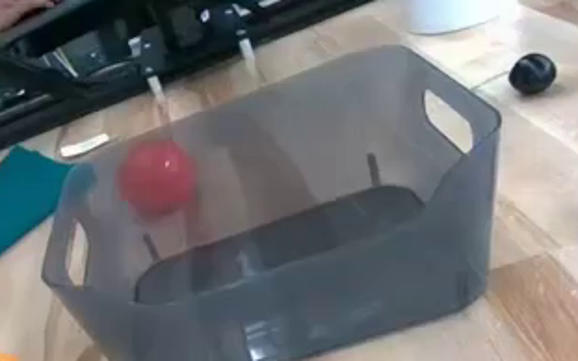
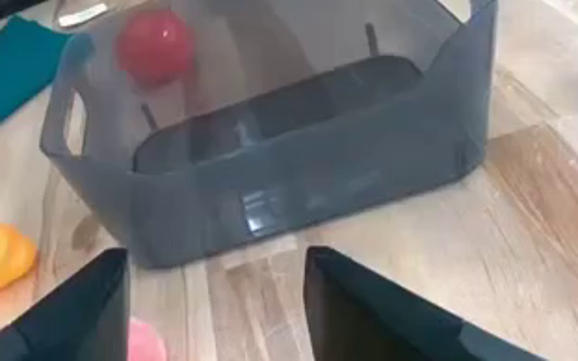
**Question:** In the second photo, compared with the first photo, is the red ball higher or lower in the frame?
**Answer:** higher

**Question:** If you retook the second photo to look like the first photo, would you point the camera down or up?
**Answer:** up

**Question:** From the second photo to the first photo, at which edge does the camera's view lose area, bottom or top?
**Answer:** bottom

